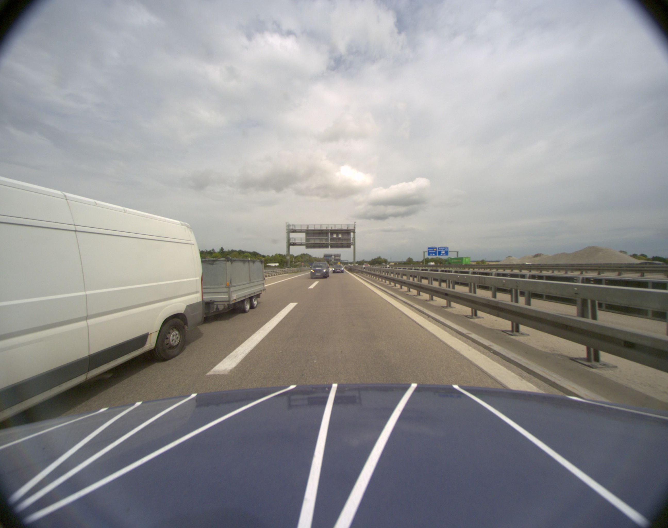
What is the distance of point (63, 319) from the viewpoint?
239cm

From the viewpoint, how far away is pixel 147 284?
3490 millimetres

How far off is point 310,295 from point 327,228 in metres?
42.0

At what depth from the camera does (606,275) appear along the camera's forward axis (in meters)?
19.3

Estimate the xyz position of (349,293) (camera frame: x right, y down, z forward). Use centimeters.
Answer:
(80, 149, 1335)

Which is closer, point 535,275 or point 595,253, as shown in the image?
point 535,275

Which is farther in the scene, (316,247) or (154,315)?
(316,247)

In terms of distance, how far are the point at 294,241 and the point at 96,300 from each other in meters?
48.9

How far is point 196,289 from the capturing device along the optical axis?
15.3 ft

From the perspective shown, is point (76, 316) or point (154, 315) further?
point (154, 315)

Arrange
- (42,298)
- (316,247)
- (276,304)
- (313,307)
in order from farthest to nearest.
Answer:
(316,247)
(276,304)
(313,307)
(42,298)

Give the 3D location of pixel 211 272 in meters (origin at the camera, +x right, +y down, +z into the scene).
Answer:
(-3.36, 0.16, 6.38)

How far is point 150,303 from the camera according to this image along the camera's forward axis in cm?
352

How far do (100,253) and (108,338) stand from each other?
40.6 inches

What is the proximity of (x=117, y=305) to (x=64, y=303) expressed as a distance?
1.90ft

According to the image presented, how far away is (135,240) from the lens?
3.41m

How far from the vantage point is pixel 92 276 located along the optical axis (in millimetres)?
2720

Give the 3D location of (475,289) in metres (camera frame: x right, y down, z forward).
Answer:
(3.14, 0.52, 5.27)

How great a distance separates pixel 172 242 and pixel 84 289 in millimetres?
1681

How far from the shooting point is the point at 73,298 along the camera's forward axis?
2.50m

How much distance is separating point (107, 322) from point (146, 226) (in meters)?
1.57

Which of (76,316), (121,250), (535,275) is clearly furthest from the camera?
(535,275)

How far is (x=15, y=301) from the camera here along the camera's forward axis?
2.06 meters
